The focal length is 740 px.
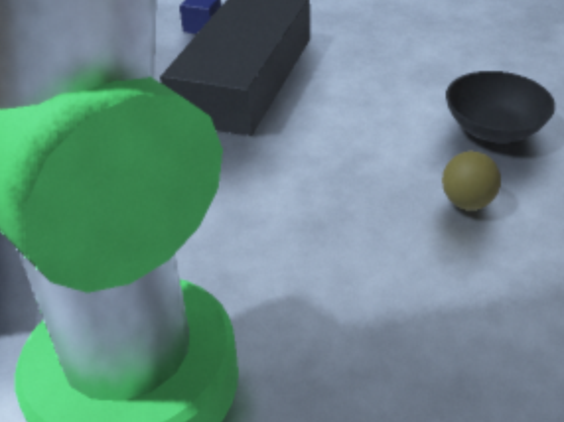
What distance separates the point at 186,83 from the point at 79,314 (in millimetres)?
290

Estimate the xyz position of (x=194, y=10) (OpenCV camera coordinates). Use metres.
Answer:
(-0.085, -0.196, 0.723)

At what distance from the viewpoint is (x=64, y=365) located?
38.3 cm

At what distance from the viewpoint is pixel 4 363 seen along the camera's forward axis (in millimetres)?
454

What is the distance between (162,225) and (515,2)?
602 millimetres

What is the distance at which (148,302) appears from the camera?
0.35m

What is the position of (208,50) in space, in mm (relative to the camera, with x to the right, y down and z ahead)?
(-62, -136, 626)

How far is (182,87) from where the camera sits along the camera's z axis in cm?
59.8

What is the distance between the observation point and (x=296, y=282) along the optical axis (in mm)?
487

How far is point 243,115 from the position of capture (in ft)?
1.96

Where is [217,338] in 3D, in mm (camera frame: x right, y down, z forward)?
(-34, 69, 413)

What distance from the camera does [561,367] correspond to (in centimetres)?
42.5

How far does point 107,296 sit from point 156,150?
0.269 feet

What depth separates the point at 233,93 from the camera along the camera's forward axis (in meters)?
0.58

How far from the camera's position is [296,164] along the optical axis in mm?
579
